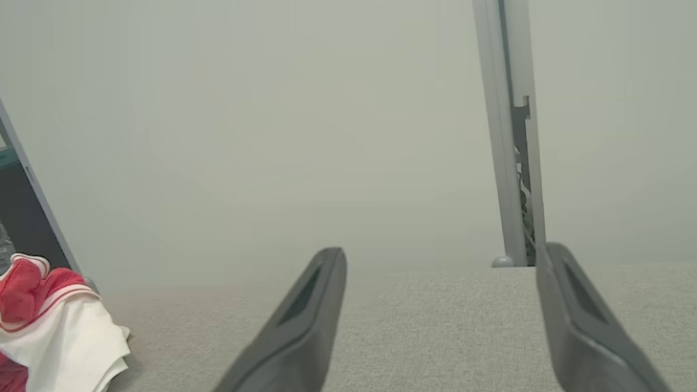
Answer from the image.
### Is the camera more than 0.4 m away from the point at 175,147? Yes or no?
Yes

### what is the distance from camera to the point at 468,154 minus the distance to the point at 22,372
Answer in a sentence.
With the point at 22,372 set to zero depth, the point at 468,154 sits at 0.283 m.

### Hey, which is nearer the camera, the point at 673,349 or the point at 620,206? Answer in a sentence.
Of the point at 673,349 and the point at 620,206, the lower depth value goes to the point at 673,349.

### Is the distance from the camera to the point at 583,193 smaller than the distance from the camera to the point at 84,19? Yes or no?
Yes

